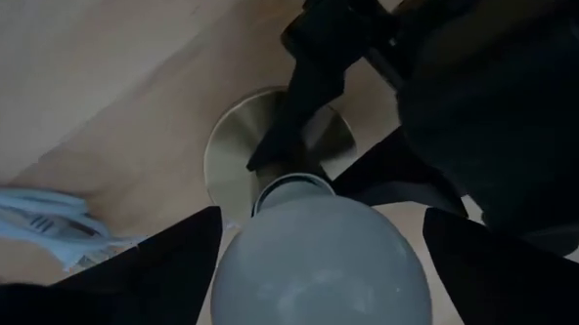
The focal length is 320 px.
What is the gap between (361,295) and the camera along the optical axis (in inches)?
2.87

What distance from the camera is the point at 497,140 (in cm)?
5.8

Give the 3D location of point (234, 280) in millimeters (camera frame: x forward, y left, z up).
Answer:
(79, 14, -30)

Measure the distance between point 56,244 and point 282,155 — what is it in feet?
0.481

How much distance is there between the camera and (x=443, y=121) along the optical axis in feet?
0.194

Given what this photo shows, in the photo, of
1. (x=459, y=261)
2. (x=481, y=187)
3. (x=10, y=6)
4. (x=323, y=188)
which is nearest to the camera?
(x=481, y=187)

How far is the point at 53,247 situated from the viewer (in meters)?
0.186

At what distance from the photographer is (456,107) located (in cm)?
5.7

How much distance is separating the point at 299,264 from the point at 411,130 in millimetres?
39

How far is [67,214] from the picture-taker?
0.194 metres

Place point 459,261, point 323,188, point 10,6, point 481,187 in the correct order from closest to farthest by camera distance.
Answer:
point 481,187 → point 459,261 → point 323,188 → point 10,6

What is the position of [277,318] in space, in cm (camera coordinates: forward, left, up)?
(7.3, 0.3, -3.6)

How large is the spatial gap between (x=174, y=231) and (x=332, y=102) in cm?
14.0

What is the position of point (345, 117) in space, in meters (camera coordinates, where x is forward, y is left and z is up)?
(0.204, -0.036, 0.029)

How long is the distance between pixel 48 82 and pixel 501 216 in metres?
0.219

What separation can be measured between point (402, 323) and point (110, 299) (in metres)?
0.061

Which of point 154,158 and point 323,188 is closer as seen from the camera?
point 323,188

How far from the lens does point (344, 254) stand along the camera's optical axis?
2.99 inches

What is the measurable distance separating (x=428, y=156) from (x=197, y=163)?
0.161 meters

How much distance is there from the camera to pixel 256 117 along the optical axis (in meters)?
0.195

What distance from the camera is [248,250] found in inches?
3.15

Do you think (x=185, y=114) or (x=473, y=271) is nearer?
(x=473, y=271)

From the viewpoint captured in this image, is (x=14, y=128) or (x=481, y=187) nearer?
(x=481, y=187)
